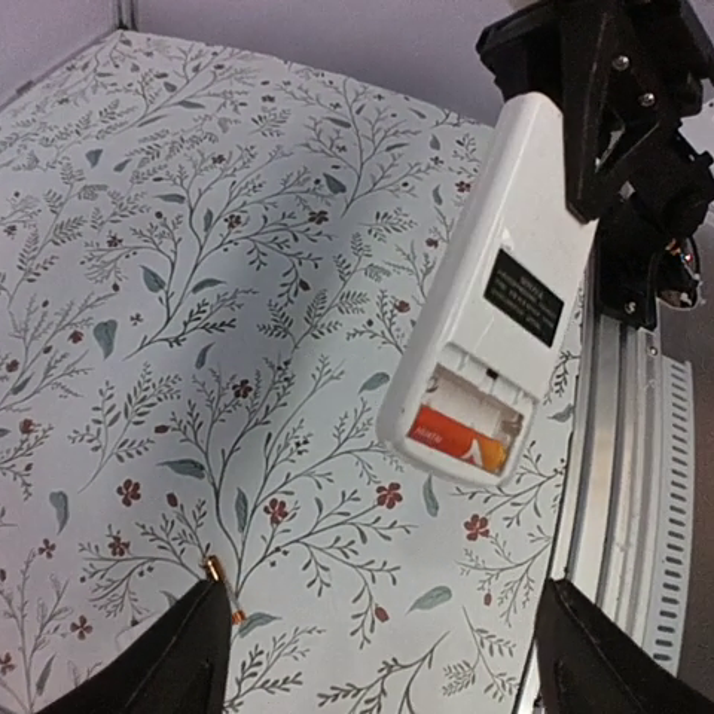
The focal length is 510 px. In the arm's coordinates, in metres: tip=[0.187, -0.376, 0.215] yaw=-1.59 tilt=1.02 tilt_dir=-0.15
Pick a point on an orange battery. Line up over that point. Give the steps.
Orange battery: pixel (435, 430)
Going straight down, the gripper lands at: (310, 629)
Gap right in the image ≈ 0.019 m
Gap up in the image ≈ 0.051 m
Image right, in the arm's axes = (cos(yaw), sin(yaw)) = (cos(-1.59), sin(-1.59)) = (-0.019, -1.000)
Image up, in the arm's axes = (-sin(yaw), cos(yaw)) = (1.000, -0.019)
Move = gap right · image right + gap up · image up = 0.019 · (-0.019, -1.000) + 0.051 · (1.000, -0.019) = (0.051, -0.020) m
Goal = tip + move = (0.187, -0.376) + (0.051, -0.020) = (0.238, -0.396) m
Length of the move = √(0.051² + (-0.020)²) = 0.055 m
Lined up to begin with (within 0.02 m)? 0.055 ≥ 0.02, so no
